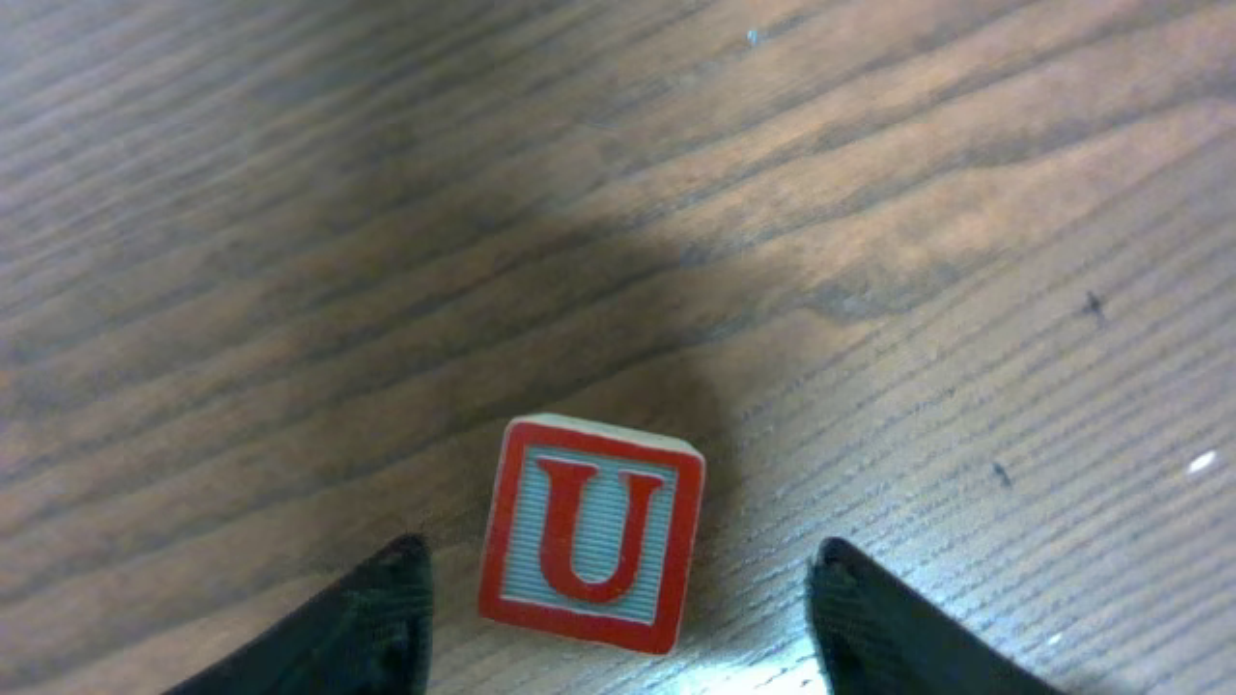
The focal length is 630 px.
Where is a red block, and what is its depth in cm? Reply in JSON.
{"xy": [599, 485], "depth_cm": 9.3}
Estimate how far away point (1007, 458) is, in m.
0.122
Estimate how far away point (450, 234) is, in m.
0.129
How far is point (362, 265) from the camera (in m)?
0.129
